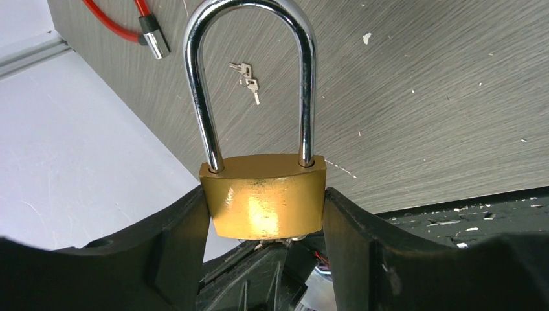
Question: Give the depth of pixel <274, 37> relative to the camera. Answer in metres. Digits only.
Answer: 0.305

Question: how far away is pixel <470, 31> from pixel <151, 72>
Answer in metres. Digits only.
Answer: 0.486

Question: Pixel <515, 65> is less than 0.4 m from camera, true? Yes or no?
Answer: Yes.

Question: How far is pixel <510, 81> from where the picture was taken? Answer in metres. Digits only.
Answer: 0.203

Question: Can you tell how far pixel <151, 72> is from the camera? Answer in metres. Digits only.
Answer: 0.514

Question: Give an estimate of the distance between pixel <478, 176> and pixel <274, 37>. Answer in metres. Digits only.
Answer: 0.248

Question: i need the depth for pixel <342, 201>
Answer in metres. Digits only.
Answer: 0.119

